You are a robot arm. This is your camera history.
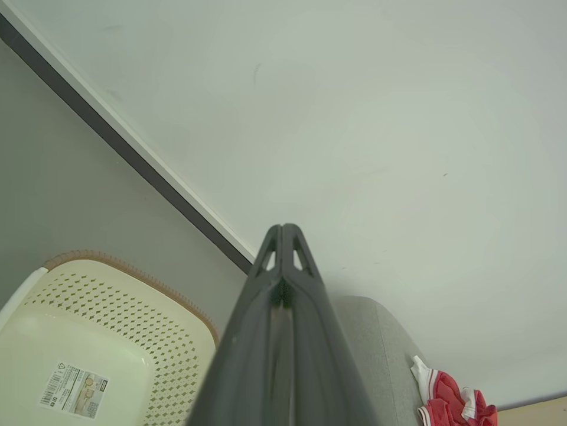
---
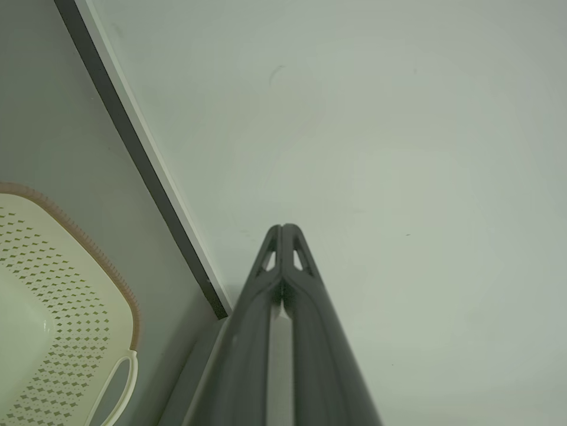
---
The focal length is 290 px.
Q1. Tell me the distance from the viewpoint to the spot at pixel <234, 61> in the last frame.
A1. around 0.479 m

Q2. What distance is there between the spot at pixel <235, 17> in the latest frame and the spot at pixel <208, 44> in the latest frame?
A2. around 0.059 m

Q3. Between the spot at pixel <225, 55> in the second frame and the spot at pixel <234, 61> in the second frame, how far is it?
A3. around 0.016 m

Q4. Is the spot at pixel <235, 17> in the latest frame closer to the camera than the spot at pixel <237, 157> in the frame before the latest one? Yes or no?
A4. yes

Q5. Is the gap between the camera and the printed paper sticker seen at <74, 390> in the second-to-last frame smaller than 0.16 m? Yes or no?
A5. no

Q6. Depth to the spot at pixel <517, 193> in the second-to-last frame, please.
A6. around 0.630 m

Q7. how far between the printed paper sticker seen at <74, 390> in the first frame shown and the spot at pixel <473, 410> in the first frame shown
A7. around 0.663 m

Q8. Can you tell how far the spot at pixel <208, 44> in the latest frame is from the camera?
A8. around 0.470 m

